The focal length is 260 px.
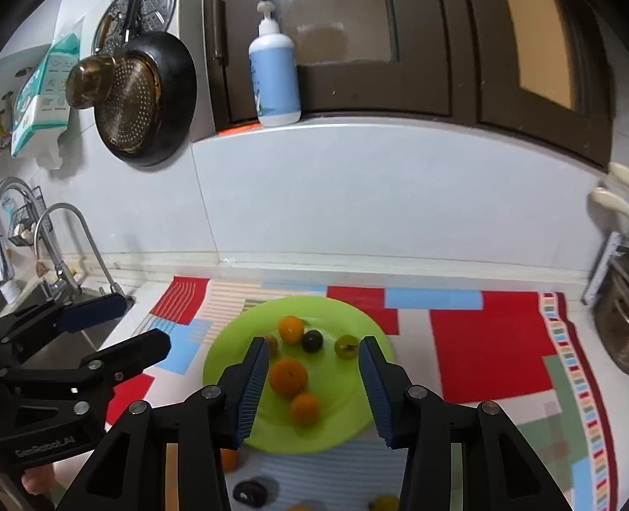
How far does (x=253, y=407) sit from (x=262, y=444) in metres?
0.158

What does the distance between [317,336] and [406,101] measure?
1.107ft

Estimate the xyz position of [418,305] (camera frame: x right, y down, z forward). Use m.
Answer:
(0.151, 0.070, 0.344)

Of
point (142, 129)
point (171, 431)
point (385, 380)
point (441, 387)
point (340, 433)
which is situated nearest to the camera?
point (171, 431)

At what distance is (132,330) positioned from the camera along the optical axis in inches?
13.51

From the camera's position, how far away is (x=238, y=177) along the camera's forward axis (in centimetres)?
33.5

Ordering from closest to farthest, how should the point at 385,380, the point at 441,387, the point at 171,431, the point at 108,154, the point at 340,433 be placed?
the point at 171,431
the point at 385,380
the point at 340,433
the point at 441,387
the point at 108,154

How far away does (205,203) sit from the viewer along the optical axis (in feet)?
1.201

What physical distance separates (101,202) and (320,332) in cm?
51.8

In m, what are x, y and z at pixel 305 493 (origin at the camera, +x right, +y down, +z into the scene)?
(-0.008, 0.209, 0.154)

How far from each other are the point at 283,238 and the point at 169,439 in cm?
33.1

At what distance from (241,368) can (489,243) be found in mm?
370

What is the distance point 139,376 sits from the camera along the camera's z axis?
0.263 meters

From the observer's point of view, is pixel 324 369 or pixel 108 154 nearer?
pixel 324 369

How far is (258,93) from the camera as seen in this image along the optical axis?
0.904 feet

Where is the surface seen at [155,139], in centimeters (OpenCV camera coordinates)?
(-21.9, -16.6, 28.0)

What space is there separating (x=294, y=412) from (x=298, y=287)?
20.4cm

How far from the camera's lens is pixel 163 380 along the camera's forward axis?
263 millimetres

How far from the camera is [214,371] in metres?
0.261

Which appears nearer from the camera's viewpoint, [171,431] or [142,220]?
[171,431]

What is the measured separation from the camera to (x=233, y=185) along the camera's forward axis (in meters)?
0.343

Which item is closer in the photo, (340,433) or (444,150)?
(340,433)

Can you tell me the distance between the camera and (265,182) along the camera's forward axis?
13.11 inches
